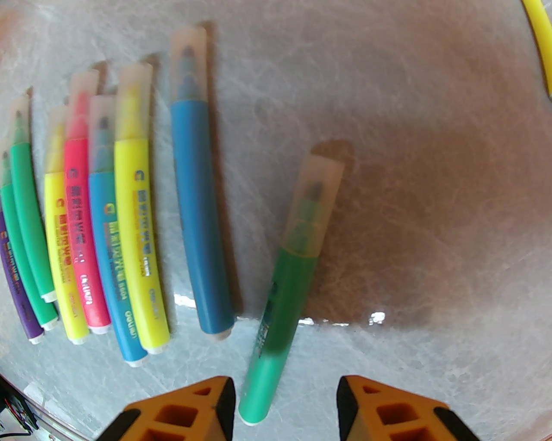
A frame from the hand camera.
From the camera's view, which side of the green marker at <280, 301> faces away from the pen caps at <189, 60>, right or left, so a sideways reach there won't hit the pen caps at <189, 60>?
(A) left
(B) right
(B) right
If the green marker at <280, 301> drifted to the left in the image and the pen caps at <189, 60> didn't move, would the two get closer horizontally?
(A) yes
(B) no
(A) yes
